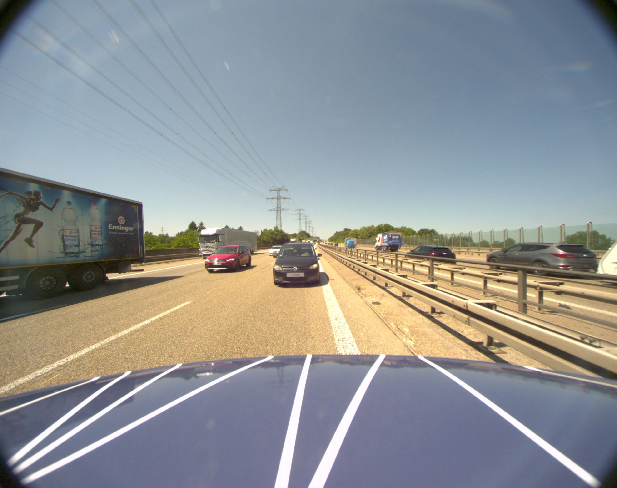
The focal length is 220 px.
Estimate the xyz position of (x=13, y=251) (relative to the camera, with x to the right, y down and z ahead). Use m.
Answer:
(-8.54, 0.14, 6.25)

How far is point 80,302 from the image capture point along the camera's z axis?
6983mm

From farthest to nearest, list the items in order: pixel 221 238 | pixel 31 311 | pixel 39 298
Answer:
pixel 221 238 > pixel 39 298 > pixel 31 311

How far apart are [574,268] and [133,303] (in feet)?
55.5

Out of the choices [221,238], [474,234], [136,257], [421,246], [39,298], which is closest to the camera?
[39,298]

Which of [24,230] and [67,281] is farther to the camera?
[67,281]

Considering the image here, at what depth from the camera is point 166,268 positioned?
1709 cm

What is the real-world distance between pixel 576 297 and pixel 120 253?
14506 mm

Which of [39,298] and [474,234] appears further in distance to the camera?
[474,234]

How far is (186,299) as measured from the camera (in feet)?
23.1

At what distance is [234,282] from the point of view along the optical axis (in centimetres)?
1014

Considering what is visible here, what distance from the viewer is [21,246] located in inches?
253

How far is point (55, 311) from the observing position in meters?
6.08

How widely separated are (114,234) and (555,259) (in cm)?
1992

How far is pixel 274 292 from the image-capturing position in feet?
25.0

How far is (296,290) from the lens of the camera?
25.5ft

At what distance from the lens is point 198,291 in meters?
8.31

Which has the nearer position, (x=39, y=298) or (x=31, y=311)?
(x=31, y=311)

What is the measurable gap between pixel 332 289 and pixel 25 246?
9.58 m

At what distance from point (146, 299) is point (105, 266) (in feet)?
12.5

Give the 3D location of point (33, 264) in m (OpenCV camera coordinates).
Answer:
(-8.52, 0.54, 6.69)

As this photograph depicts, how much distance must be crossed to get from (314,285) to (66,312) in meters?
7.39

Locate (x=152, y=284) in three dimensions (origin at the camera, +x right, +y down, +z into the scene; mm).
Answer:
(-7282, 1761, 10025)
